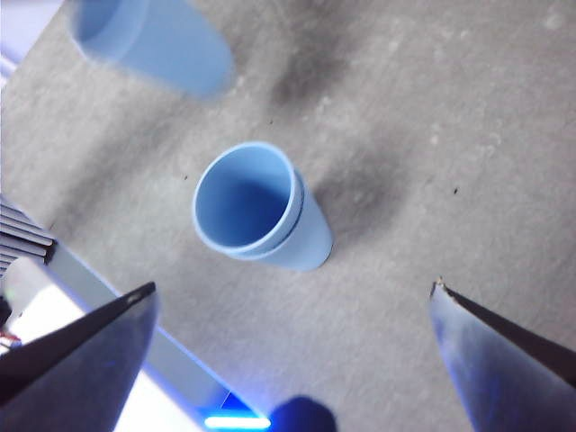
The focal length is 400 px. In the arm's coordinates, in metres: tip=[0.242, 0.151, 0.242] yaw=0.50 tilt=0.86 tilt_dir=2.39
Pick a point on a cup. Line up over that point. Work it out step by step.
Cup: at (256, 211)
Where the gripper would land: (389, 360)
Error right in the image ≈ -0.102 m
Error up in the image ≈ 0.125 m
Image right, in the arm's axes = (cos(yaw), sin(yaw)) = (cos(0.50), sin(0.50)) = (0.878, 0.479)
Image up, in the arm's axes = (-sin(yaw), cos(yaw)) = (-0.479, 0.878)
Move = error right · image right + error up · image up = -0.102 · (0.878, 0.479) + 0.125 · (-0.479, 0.878) = (-0.149, 0.061) m
New position = tip + move = (0.242, 0.151) + (-0.149, 0.061) = (0.093, 0.212) m
Length of the move = √((-0.149)² + 0.061²) = 0.161 m
Lined up already (within 0.02 m)? 0.161 ≥ 0.02, so no
